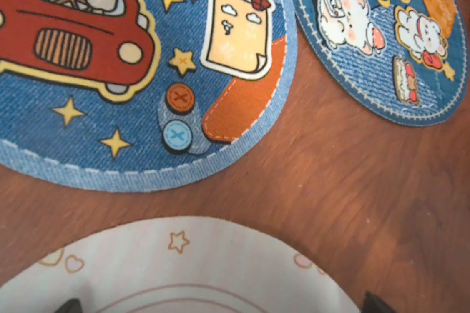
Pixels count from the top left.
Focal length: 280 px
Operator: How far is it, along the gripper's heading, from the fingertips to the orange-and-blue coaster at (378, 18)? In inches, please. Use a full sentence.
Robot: The gripper's remaining advance to be level with the orange-and-blue coaster at (378, 18) is 5.5 in.
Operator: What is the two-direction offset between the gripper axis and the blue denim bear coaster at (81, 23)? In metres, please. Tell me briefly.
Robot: Move 0.057 m left and 0.078 m up.
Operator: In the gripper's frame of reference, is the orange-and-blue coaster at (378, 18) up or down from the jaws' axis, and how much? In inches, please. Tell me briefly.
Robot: Shift 2.9 in up.
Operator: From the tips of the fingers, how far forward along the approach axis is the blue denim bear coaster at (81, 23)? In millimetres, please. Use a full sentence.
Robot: Depth-wise, along the approach, the blue denim bear coaster at (81, 23) lies in front of the fingers by 59 mm.
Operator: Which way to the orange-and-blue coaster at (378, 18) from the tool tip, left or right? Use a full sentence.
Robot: The side of the gripper that the orange-and-blue coaster at (378, 18) is on is the right.
